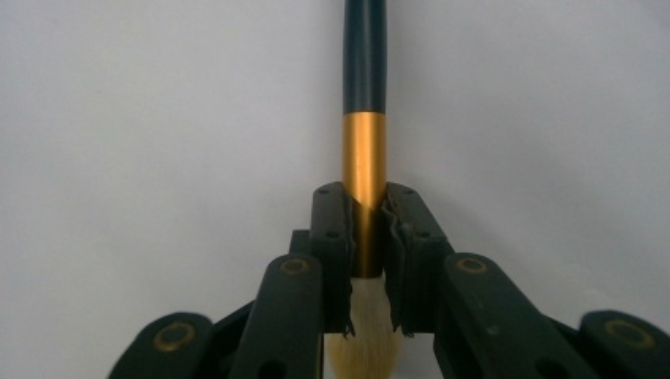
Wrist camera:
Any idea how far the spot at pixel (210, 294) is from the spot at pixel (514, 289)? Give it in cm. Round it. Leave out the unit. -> 11
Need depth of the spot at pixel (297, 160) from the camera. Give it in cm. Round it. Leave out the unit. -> 12
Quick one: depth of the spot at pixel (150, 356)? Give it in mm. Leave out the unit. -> 49
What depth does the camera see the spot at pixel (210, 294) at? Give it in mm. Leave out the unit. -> 128
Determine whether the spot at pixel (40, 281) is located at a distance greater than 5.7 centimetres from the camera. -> Yes.
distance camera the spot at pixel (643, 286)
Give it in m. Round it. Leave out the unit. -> 0.11
